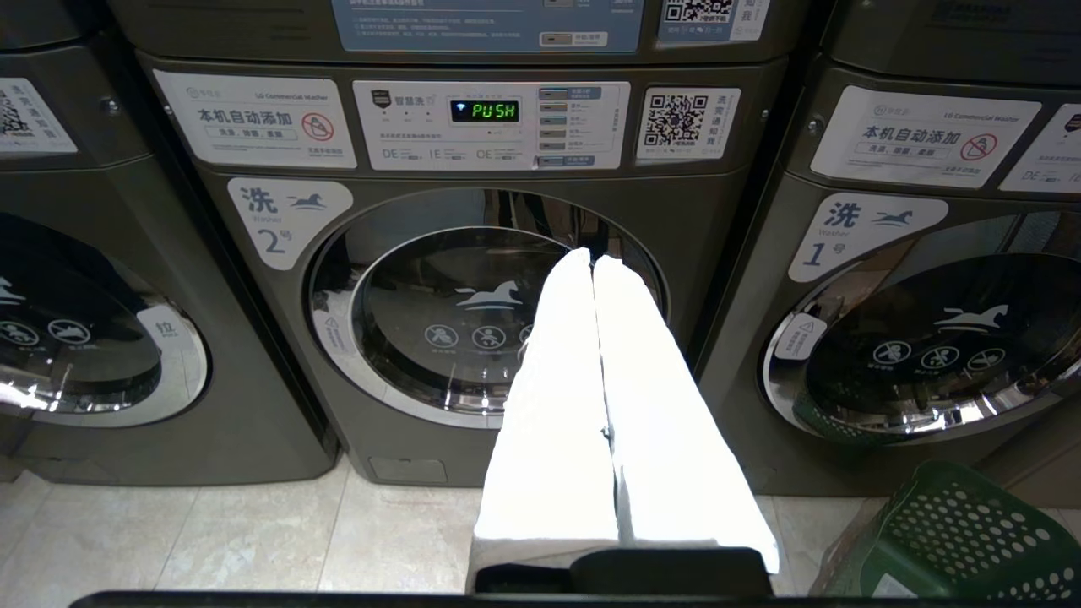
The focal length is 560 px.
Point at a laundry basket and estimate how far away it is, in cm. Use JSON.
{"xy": [955, 543], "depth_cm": 107.6}
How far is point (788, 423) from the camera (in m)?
1.016
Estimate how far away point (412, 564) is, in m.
1.155
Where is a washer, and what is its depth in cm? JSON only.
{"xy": [155, 399], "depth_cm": 95.9}
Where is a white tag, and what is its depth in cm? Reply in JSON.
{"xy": [929, 140], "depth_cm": 58.3}
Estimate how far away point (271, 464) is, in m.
1.184
